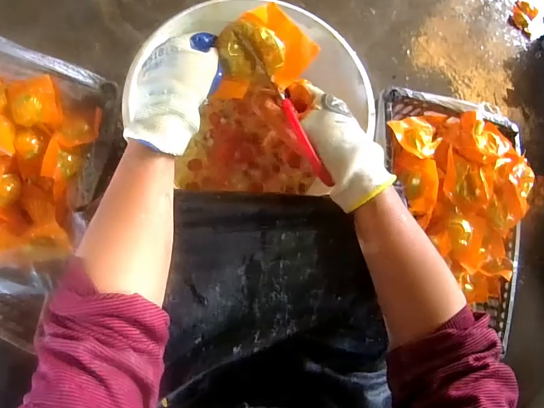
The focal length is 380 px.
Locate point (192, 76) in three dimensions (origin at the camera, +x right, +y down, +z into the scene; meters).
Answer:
(-0.066, -0.113, 0.311)

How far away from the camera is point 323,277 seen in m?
0.351

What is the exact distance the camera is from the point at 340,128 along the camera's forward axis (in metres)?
0.343

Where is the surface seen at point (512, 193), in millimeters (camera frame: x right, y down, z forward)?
(441, -30, 580)

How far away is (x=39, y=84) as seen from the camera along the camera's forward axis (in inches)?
16.69

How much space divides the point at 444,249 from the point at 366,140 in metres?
0.301

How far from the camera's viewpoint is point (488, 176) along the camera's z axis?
57.2cm

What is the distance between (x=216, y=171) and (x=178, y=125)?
343 millimetres

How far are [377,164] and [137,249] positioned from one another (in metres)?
0.224

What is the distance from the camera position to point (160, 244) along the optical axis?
0.285 m

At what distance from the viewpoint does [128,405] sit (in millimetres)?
194

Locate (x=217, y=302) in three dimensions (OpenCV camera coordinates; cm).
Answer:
(-4.9, 9.1, 33.7)

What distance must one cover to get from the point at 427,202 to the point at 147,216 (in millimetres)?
439

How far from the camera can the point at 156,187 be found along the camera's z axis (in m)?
0.285

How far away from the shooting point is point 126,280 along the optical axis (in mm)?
261

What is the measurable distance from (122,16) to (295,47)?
0.684 metres

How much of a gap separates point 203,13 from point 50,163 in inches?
11.77

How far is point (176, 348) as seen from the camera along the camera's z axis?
0.339m
